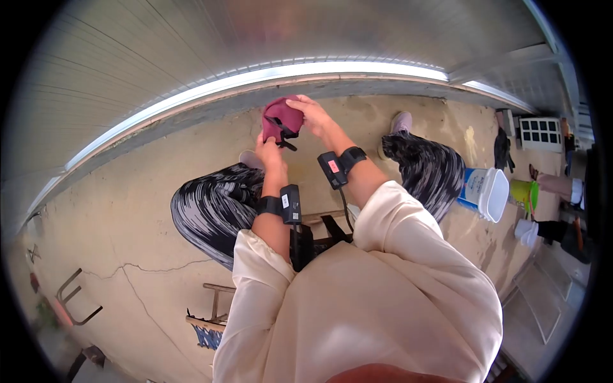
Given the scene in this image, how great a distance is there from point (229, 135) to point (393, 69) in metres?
0.630

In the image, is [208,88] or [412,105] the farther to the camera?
[412,105]

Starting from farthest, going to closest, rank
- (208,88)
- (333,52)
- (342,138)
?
(333,52), (208,88), (342,138)

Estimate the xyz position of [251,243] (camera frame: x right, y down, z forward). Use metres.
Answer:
(-0.082, 0.085, 0.322)

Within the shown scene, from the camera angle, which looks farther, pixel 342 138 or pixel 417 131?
pixel 417 131

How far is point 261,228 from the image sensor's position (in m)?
0.348

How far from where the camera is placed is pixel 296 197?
1.159 ft

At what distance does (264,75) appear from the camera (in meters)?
0.460

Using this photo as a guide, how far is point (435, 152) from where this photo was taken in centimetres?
37.5

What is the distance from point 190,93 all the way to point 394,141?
683 mm

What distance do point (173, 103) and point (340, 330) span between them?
0.633 metres

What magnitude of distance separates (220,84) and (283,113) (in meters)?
0.210

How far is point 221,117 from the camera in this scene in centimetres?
68.7

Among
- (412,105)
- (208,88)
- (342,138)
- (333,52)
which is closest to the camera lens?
(342,138)

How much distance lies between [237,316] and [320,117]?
398 millimetres

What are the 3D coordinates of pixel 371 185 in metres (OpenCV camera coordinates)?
(0.125, -0.014, 0.331)

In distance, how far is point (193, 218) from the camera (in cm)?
30.2

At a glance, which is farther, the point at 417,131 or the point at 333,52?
the point at 417,131

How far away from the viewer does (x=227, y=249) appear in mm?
358

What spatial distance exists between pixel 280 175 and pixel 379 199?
200 millimetres

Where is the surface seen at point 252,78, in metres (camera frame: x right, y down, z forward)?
(-0.130, -0.314, 0.458)

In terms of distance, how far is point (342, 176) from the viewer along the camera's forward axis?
352 millimetres

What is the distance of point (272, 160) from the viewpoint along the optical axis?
0.409 meters
